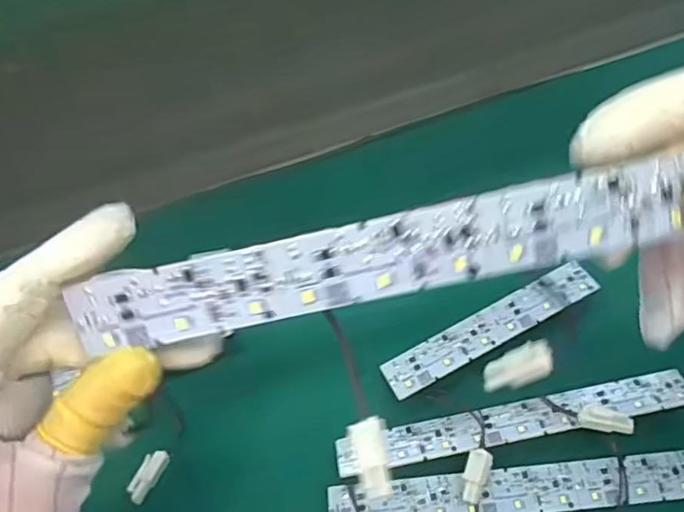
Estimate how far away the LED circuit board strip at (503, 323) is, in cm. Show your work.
Edges: (388, 384), (588, 271)
True span ≈ 12.8 cm
Span in the image = sqrt((588 - 388)^2 + (384 - 271)^2) = 230 px
Focal length ≈ 600 px
Distance = focal length * true span / span in the image = 600 * 12.8 / 230 = 33.4 cm
